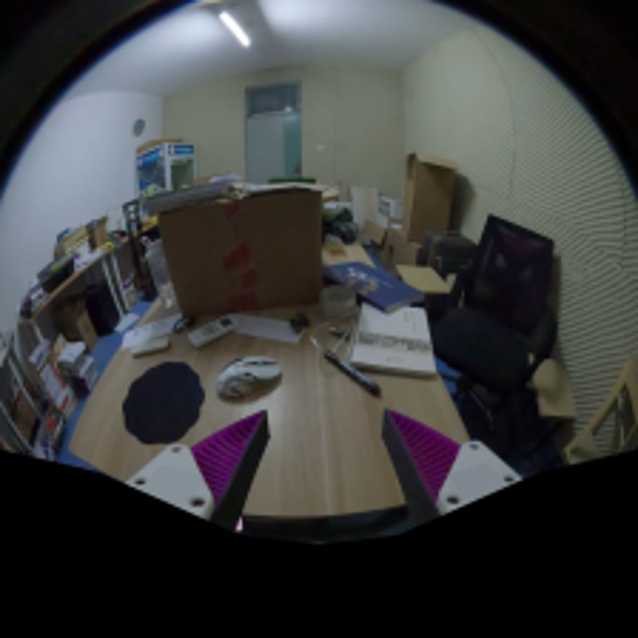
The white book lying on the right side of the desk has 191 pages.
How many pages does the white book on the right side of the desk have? The white book has 191 pages.
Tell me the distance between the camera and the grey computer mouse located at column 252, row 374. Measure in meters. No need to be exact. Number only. 0.4
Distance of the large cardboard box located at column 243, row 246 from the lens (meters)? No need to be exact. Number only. 0.6
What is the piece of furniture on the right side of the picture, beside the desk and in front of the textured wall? It is a dark office chair.
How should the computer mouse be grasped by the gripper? Gently, by its two sides.
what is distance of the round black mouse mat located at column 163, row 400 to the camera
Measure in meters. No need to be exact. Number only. 0.4
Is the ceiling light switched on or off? The ceiling light is switched on.
